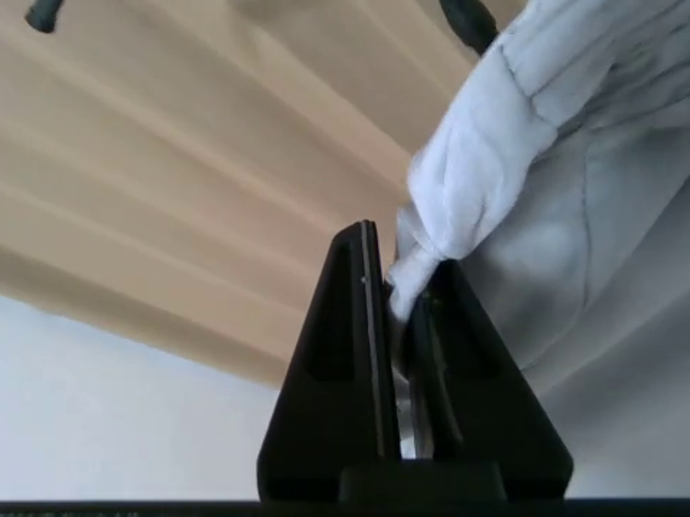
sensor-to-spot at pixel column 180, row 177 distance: 35 inches
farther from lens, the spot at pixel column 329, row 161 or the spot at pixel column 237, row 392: the spot at pixel column 237, row 392
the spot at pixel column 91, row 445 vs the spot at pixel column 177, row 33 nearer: the spot at pixel column 177, row 33
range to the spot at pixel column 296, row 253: 43 inches
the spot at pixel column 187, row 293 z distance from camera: 49 inches
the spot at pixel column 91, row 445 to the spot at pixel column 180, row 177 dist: 30 inches
